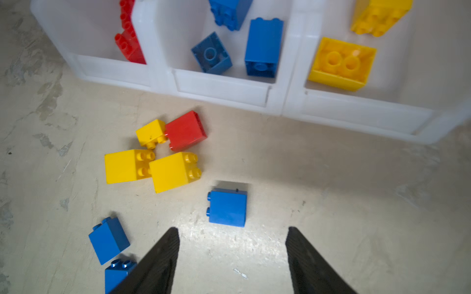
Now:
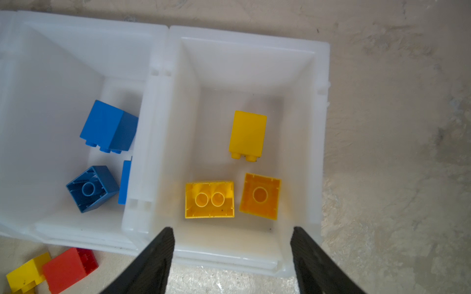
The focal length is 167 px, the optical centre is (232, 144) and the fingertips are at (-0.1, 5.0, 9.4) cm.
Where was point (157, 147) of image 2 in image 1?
out of view
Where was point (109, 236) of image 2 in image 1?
[240, 81]
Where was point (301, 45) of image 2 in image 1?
out of view
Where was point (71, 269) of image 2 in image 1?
[192, 129]
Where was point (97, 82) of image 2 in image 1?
out of view
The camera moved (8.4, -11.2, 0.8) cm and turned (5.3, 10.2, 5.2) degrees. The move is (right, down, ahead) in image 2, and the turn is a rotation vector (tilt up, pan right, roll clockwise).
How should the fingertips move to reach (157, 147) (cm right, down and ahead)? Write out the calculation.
In image 1: out of view, so can't triangulate
Estimated depth ≈ 11.5 cm
Right of the camera = (x − centre x) × depth ÷ focal length = (157 − 232) × 11.5 ÷ 167 = -5.2 cm
Down from the camera = (y − centre y) × depth ÷ focal length = (147 − 144) × 11.5 ÷ 167 = 0.2 cm
From the fingertips = (right, down, depth) − fingertips = (-5.2, 0.2, 11.5) − (-0.1, 5.0, 9.4) = (-5.1, -4.8, 2.1) cm
Between the fingers? no
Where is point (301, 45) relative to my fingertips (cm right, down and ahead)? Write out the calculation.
In image 1: out of view, so can't triangulate
Estimated depth ≈ 12.1 cm
Right of the camera ≈ 5.0 cm
Down from the camera ≈ -6.8 cm
From the fingertips = (right, down, depth) − fingertips = (5.0, -6.8, 12.1) − (-0.1, 5.0, 9.4) = (5.1, -11.8, 2.7) cm
Between the fingers? no
